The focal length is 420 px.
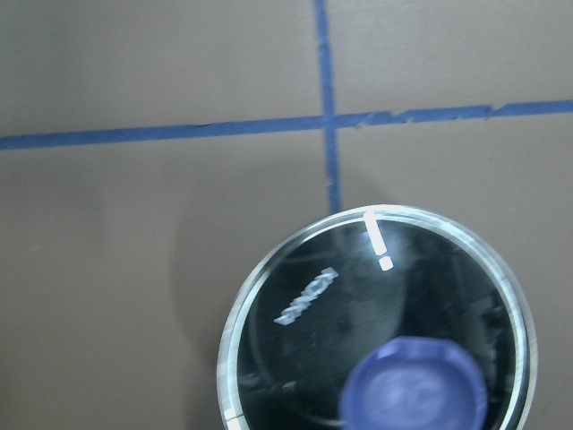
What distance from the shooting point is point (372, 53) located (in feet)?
1.044

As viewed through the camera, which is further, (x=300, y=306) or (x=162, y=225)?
(x=162, y=225)

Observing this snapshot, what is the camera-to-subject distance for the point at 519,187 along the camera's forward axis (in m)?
0.328

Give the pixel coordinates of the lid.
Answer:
(296,357)

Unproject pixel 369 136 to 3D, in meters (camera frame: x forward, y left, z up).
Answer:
(0.319, -0.063, 0.062)

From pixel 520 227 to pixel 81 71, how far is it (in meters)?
0.355

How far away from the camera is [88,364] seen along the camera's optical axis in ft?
1.003

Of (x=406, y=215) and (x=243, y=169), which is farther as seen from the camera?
(x=243, y=169)

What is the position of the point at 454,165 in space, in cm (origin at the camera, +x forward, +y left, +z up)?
(32.4, -13.0, 4.1)

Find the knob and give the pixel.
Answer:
(415, 391)

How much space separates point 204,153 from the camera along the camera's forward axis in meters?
0.311

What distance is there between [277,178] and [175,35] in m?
0.130

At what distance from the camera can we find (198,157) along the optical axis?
12.24 inches

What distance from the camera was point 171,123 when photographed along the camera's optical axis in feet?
1.014

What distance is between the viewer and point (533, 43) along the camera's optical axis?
327 millimetres

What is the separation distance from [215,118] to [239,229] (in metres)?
0.085

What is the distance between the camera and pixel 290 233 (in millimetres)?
316

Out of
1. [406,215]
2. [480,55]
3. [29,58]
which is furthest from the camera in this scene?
[480,55]

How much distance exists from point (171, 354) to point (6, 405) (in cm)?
12.3
